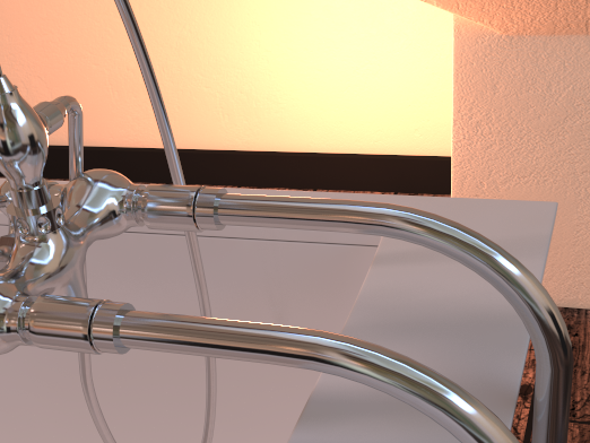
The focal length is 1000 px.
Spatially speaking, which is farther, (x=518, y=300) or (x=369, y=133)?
(x=369, y=133)

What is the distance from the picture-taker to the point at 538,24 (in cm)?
178

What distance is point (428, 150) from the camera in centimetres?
257

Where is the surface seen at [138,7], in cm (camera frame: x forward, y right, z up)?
(260, -40, 54)

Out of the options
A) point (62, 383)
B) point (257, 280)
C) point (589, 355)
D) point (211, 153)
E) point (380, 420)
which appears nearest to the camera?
point (380, 420)

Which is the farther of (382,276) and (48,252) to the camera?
(382,276)

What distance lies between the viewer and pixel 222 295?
1031mm

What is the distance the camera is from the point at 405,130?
2560 millimetres

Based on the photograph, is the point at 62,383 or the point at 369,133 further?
the point at 369,133

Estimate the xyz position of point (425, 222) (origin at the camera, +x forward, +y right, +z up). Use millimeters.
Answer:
(629, 80, -1)

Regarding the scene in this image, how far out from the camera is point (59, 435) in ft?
3.92

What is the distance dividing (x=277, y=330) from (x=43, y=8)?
7.67 ft

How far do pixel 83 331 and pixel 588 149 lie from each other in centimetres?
150

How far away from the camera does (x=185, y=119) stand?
272cm

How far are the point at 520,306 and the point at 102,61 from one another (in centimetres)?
222

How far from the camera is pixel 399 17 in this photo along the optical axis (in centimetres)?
243

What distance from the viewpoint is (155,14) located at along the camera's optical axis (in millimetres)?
2592

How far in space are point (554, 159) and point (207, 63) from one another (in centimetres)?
104

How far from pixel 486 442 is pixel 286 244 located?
1.63 ft

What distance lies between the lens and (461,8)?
5.81 feet

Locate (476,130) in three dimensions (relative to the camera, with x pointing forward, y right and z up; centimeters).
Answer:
(192, 33, 16)

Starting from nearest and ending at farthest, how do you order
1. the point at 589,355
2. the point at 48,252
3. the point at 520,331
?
the point at 48,252
the point at 520,331
the point at 589,355

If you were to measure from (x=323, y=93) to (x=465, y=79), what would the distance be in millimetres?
734
